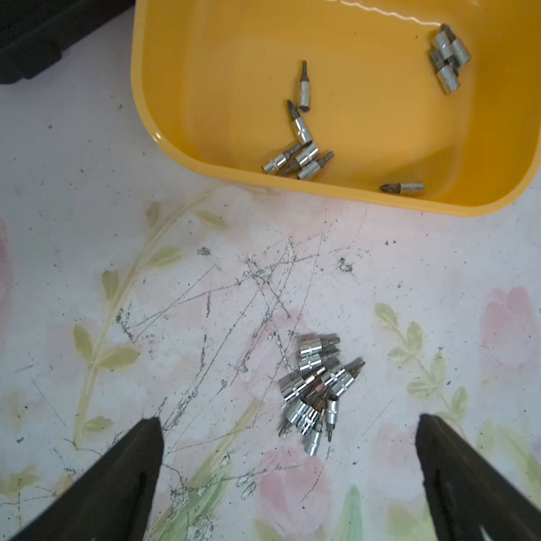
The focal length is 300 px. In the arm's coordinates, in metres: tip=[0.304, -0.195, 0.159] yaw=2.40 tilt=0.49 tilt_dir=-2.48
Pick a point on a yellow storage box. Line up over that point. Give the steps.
Yellow storage box: pixel (527, 154)
Spot straight below the gripper: (273, 335)
Offset right in the image: about 0.155 m
Offset up in the image: about 0.115 m
Image right, in the arm's axes = (cos(yaw), sin(yaw)) = (cos(2.40), sin(2.40)) = (-0.737, 0.675)
Image up, in the arm's axes = (-sin(yaw), cos(yaw)) = (-0.675, -0.737)
Move = offset right * image right + offset up * image up = 0.155 * (-0.737, 0.675) + 0.115 * (-0.675, -0.737) = (-0.192, 0.020) m
New position = tip + move = (0.304, -0.195) + (-0.192, 0.020) = (0.112, -0.175) m
Distance to move = sqrt((-0.192)^2 + 0.020^2) = 0.193 m
Lined up before moving (within 0.02 m)? 0.193 >= 0.02, so no
